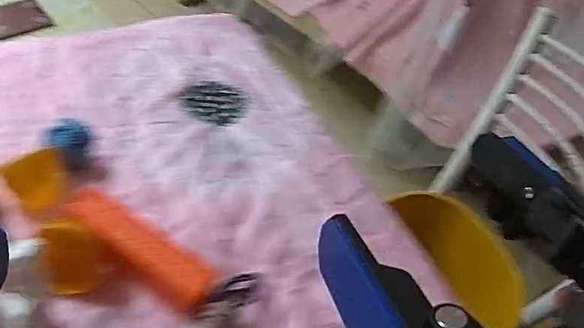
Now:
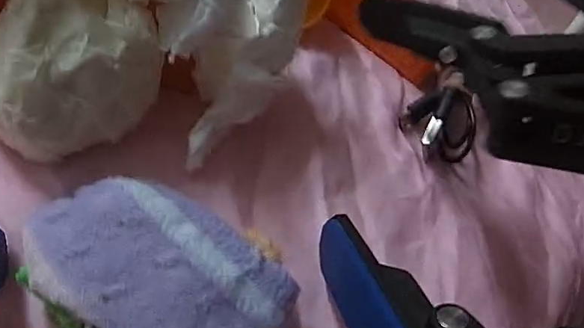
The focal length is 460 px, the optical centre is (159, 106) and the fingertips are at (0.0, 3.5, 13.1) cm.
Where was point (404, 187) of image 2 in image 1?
out of view
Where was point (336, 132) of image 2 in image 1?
out of view
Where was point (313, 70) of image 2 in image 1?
[88, 324]
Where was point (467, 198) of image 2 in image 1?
out of view
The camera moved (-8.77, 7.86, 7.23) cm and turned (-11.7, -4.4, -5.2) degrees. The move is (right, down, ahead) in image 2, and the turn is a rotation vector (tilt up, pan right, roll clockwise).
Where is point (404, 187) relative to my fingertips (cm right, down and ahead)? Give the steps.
In image 1: out of view, so can't triangulate
Depth by eye ≈ 14.2 cm
Right of the camera ≈ 8.5 cm
Down from the camera ≈ 2.8 cm
From the fingertips = (right, down, depth) - fingertips = (8.5, 2.8, 14.2) - (0.0, 3.5, 13.1) = (8.5, -0.7, 1.1) cm
Would closing now pinch that exact spot? no
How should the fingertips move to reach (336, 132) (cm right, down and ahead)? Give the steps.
In image 1: out of view, so can't triangulate
Depth by eye ≈ 15.4 cm
Right of the camera ≈ 6.2 cm
Down from the camera ≈ 0.9 cm
From the fingertips = (right, down, depth) - fingertips = (6.2, 0.9, 15.4) - (0.0, 3.5, 13.1) = (6.2, -2.6, 2.3) cm
Would closing now pinch that exact spot? no
